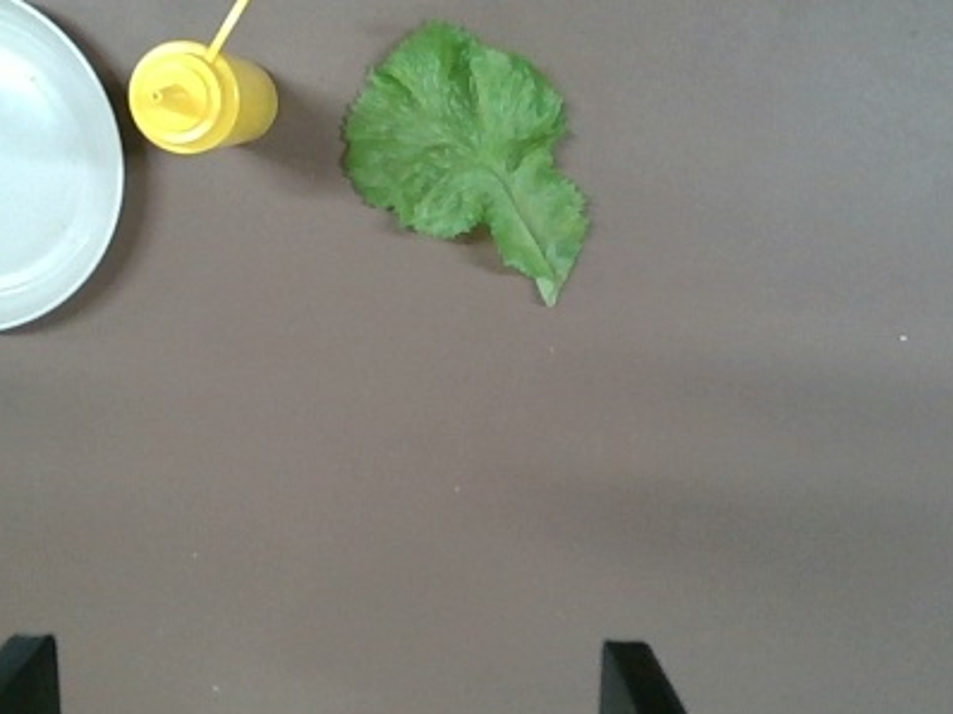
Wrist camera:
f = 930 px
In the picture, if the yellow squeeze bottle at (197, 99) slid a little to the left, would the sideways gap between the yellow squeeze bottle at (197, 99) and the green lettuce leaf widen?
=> yes
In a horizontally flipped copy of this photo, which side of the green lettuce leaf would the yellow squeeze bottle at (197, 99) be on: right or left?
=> right
